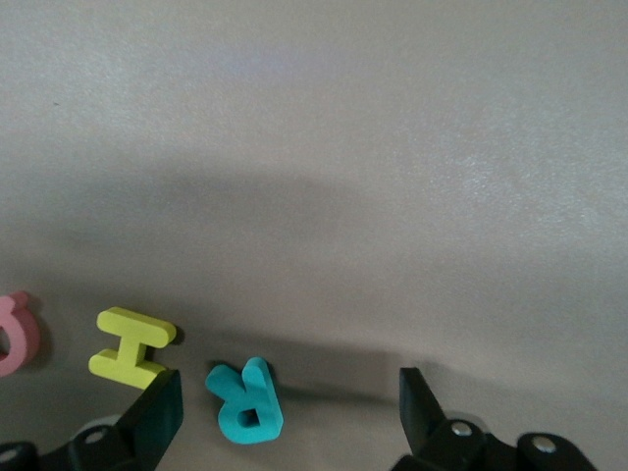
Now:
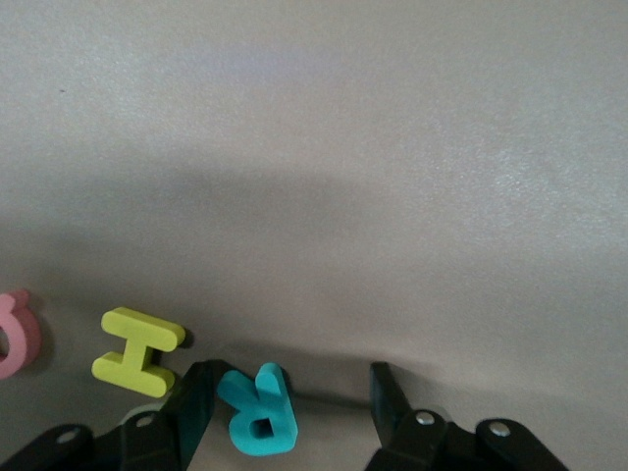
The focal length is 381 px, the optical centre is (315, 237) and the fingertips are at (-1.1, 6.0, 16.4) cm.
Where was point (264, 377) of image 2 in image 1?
[250, 371]
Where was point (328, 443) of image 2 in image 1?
[313, 431]
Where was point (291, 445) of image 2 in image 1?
[276, 435]
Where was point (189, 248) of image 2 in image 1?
[179, 251]
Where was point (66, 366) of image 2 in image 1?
[64, 362]
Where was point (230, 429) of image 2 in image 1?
[219, 419]
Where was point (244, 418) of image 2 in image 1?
[232, 409]
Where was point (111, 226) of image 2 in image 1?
[105, 231]
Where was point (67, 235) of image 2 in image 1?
[63, 239]
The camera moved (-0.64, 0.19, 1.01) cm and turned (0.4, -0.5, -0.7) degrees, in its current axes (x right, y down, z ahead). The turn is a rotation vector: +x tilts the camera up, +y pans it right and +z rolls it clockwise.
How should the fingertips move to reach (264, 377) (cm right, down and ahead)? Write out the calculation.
Match in image 1: (250, 371)
Lens distortion: small
Corrected for the turn = (250, 371) rotated by (-0.4, 0.5, 0.7) degrees = (252, 373)
Shift in x = 252 − 264 = -12 px
Pixels from centre = 252 − 315 = -63 px
Depth = (focal length × move right − pixels from centre × move ahead) ÷ shift = (381 × (-0.64) − (-63) × 1.01) ÷ (-12) = (-243.84 − (-63.63)) ÷ (-12) = -180.21 ÷ (-12) = 15.0 cm
Right of the camera = (x − centre x) × depth ÷ focal length = (264 − 315) × 15.0 ÷ 381 = -2.0 cm
Down from the camera = (y − centre y) × depth ÷ focal length = (377 − 237) × 15.0 ÷ 381 = 5.5 cm
Offset = (right, down, depth) − fingertips = (-2.0, 5.5, 15.0) − (-1.1, 6.0, 16.4) = (-0.9, -0.5, -1.4) cm
Between the fingers? yes
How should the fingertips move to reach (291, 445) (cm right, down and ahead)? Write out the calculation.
Match in image 1: (276, 435)
Lens distortion: small, but the parallax is too slight for a reliable depth
Estimated depth ≈ 14.5 cm
Right of the camera = (x − centre x) × depth ÷ focal length = (291 − 315) × 14.5 ÷ 381 = -0.9 cm
Down from the camera = (y − centre y) × depth ÷ focal length = (445 − 237) × 14.5 ÷ 381 = 7.9 cm
Offset = (right, down, depth) − fingertips = (-0.9, 7.9, 14.5) − (-1.1, 6.0, 16.4) = (0.2, 1.9, -1.9) cm
Between the fingers? no
